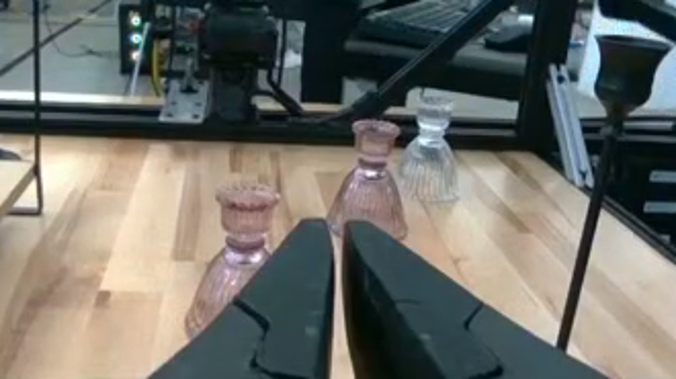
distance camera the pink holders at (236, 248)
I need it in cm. 39.8 cm
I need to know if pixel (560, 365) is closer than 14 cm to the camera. yes
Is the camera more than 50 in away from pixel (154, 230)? no
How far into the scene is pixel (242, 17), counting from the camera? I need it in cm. 69.2 cm
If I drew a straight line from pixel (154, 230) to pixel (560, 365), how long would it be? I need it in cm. 51.3 cm
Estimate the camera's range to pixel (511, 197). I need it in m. 0.681 m
